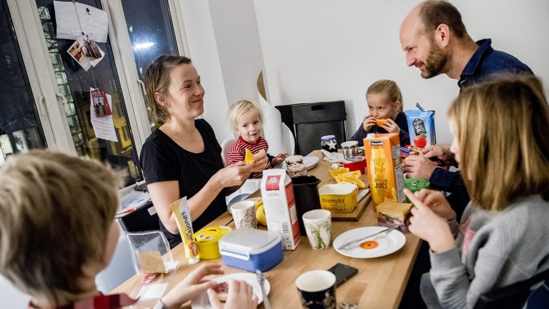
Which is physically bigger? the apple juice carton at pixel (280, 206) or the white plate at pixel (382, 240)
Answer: apple juice carton
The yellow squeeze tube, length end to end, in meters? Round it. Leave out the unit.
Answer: 0.2
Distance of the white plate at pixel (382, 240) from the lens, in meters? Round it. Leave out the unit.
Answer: 1.4
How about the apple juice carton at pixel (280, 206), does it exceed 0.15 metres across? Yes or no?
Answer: No
